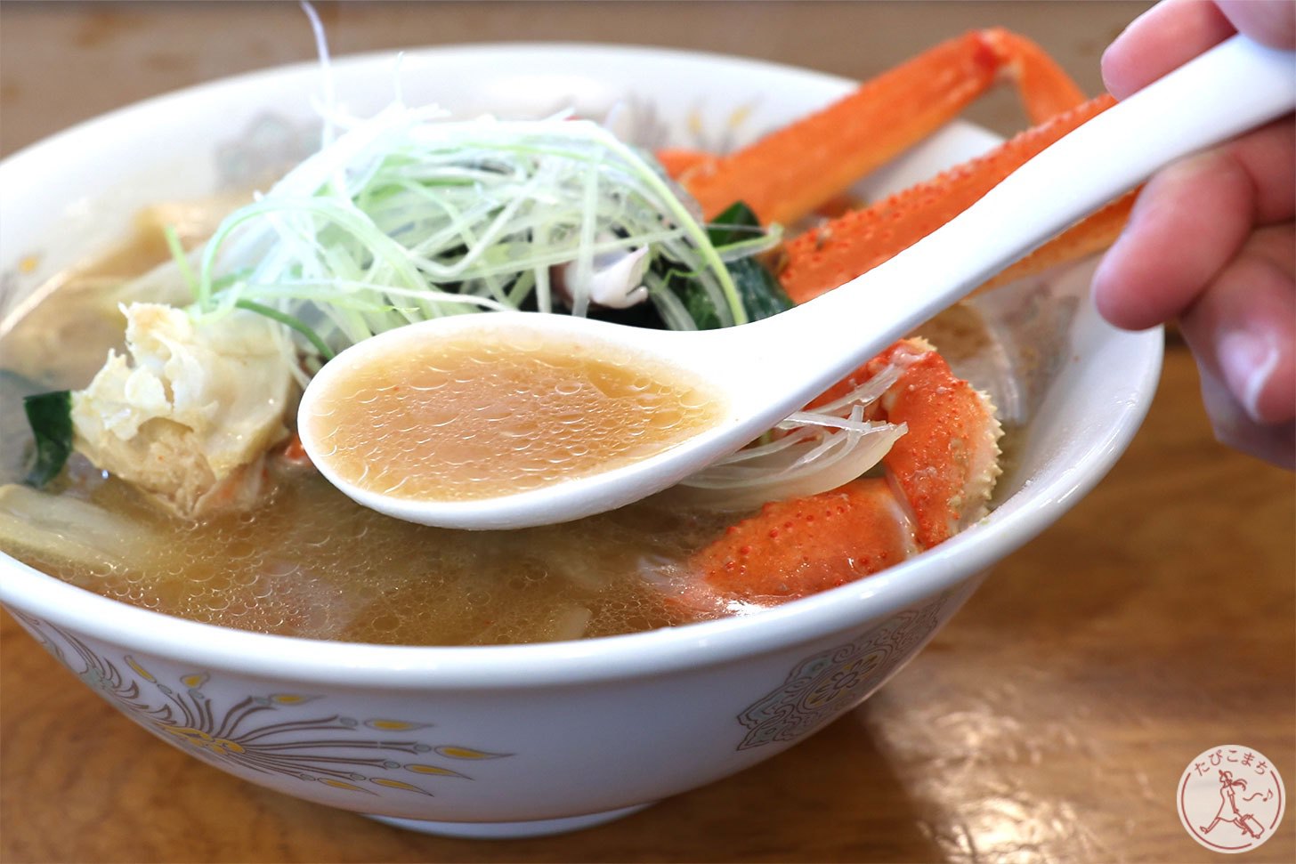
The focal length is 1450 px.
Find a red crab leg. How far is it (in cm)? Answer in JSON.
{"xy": [874, 125], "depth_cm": 30.4}
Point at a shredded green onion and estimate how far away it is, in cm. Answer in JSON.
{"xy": [457, 230], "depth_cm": 24.7}
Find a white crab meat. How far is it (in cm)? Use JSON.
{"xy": [190, 407], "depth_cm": 23.1}
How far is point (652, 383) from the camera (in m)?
0.222
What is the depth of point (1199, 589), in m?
0.266
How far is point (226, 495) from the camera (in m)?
0.236
